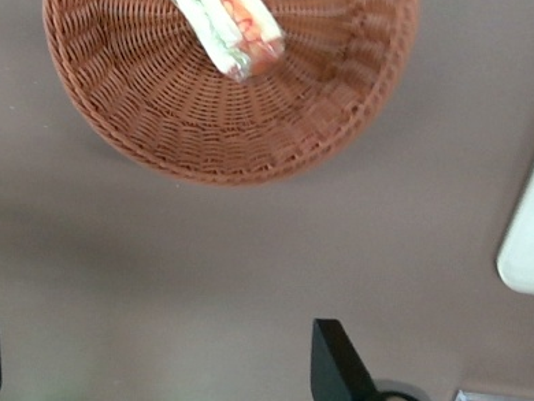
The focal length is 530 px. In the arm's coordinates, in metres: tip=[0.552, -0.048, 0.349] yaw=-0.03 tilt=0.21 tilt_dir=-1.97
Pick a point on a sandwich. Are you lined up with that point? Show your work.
Sandwich: at (215, 11)
Where the gripper would land: (212, 79)
Gap right in the image ~ 0.007 m
Gap up in the image ~ 0.068 m
Image right, in the arm's axes = (cos(yaw), sin(yaw)) = (cos(-0.03), sin(-0.03)) = (1.000, -0.030)
Image up, in the arm's axes = (-sin(yaw), cos(yaw)) = (0.030, 1.000)
Move = gap right * image right + gap up * image up = 0.007 * (1.000, -0.030) + 0.068 * (0.030, 1.000) = (0.009, 0.068) m
New position = tip + move = (0.552, -0.048) + (0.009, 0.068) = (0.561, 0.020) m
Distance to move = sqrt(0.009**2 + 0.068**2) = 0.069 m
Lined up (within 0.02 m)? 0.069 >= 0.02, so no
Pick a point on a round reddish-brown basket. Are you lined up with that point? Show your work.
Round reddish-brown basket: at (115, 81)
Where the gripper would land: (212, 79)
Gap right in the image ~ -0.088 m
Gap up in the image ~ -0.002 m
Image right, in the arm's axes = (cos(yaw), sin(yaw)) = (cos(-0.03), sin(-0.03)) = (1.000, -0.030)
Image up, in the arm's axes = (-sin(yaw), cos(yaw)) = (0.030, 1.000)
Move = gap right * image right + gap up * image up = -0.088 * (1.000, -0.030) + (-0.002) * (0.030, 1.000) = (-0.088, 0.001) m
New position = tip + move = (0.552, -0.048) + (-0.088, 0.001) = (0.464, -0.047) m
Distance to move = sqrt((-0.088)**2 + 0.001**2) = 0.088 m
Lined up (within 0.02 m)? 0.088 >= 0.02, so no
